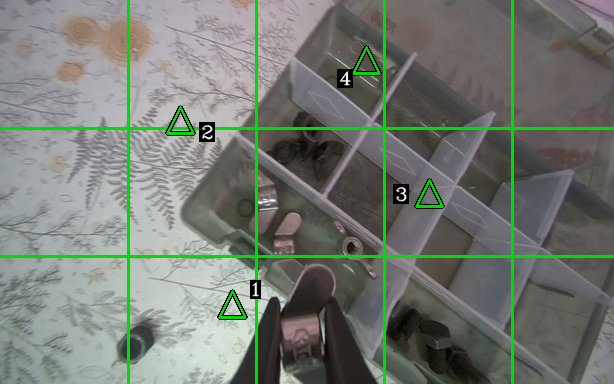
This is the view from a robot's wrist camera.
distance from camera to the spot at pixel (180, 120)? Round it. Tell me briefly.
Roughly 20 cm.
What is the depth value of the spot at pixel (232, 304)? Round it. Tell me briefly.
I'd say 19 cm.
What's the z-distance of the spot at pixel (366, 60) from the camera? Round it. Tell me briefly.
Looks like 20 cm.
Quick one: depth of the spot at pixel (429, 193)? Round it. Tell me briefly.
Roughly 18 cm from the viewpoint.
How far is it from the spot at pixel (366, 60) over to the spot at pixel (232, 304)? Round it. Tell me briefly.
Approximately 24 cm.
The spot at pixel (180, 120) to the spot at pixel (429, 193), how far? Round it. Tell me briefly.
My estimate is 23 cm.
